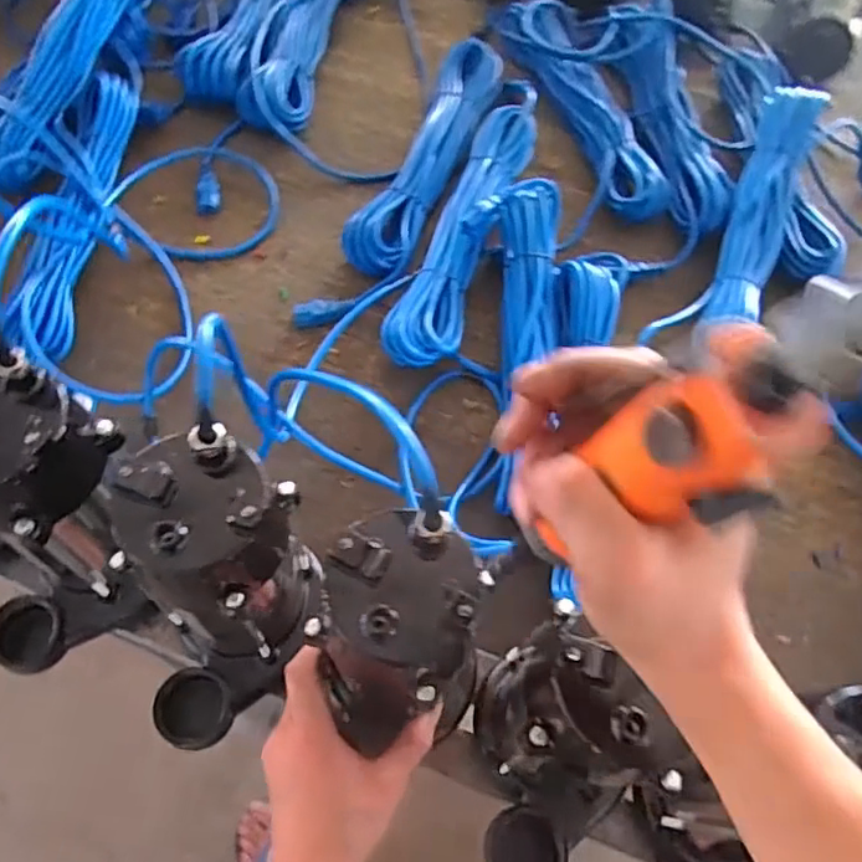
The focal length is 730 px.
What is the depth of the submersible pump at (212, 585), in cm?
46.8
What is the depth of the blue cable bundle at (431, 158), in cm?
82.6
